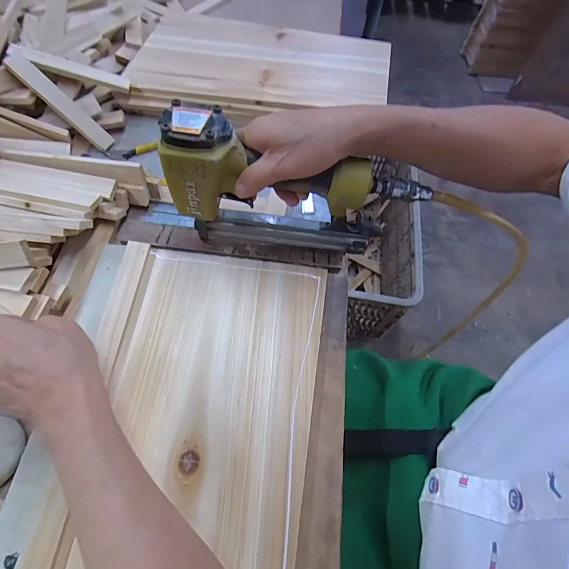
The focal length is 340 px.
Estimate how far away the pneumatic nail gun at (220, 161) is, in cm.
35.0
